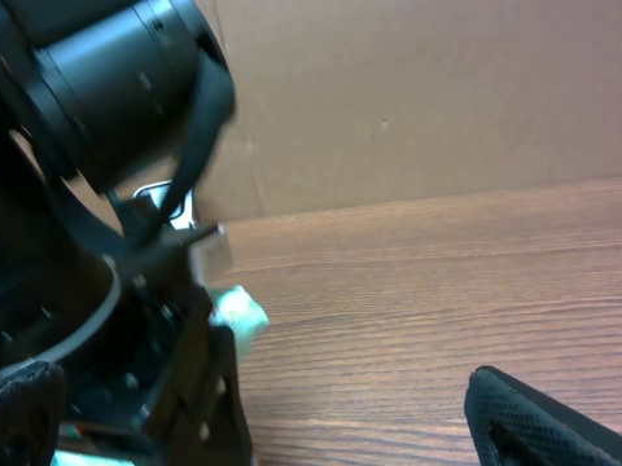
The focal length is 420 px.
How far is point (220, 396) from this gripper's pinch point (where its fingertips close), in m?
0.107

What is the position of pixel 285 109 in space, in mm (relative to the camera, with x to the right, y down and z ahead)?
(-36, -170, 576)

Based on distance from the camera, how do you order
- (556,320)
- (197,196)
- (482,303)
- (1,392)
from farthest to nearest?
1. (197,196)
2. (482,303)
3. (556,320)
4. (1,392)

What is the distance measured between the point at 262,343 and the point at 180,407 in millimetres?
237

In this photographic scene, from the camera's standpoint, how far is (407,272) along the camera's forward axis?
0.456 meters

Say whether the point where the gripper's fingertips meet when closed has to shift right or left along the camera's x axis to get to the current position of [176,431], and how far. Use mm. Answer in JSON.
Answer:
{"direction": "left", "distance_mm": 39}

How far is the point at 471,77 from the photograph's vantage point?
1.755 ft

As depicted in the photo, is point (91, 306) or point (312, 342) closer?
point (91, 306)

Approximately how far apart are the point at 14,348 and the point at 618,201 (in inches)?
23.72

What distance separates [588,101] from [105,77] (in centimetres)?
58.5

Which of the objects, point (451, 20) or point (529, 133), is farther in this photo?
point (529, 133)

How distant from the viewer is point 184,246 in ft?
0.663

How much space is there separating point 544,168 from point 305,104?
32.5cm

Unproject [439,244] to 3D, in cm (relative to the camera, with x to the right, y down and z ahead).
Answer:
(14.6, 1.2, 49.7)

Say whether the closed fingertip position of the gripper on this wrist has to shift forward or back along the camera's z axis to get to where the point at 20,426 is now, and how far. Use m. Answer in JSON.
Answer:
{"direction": "back", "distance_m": 0.020}

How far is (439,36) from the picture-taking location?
0.517m

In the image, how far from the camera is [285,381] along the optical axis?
343 millimetres

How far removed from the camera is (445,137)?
0.573m

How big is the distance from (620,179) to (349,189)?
33.9cm

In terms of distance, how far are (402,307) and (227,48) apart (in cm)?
39.6

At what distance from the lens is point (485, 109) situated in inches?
21.72

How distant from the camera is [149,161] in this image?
0.134m

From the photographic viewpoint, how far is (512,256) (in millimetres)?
452

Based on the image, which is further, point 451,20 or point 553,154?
point 553,154

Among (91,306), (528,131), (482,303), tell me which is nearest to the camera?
(91,306)

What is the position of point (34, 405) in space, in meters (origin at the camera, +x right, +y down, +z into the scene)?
(-0.055, 0.035, 0.079)

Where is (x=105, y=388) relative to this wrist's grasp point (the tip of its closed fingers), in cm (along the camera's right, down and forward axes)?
(-6.4, 2.2, 5.1)
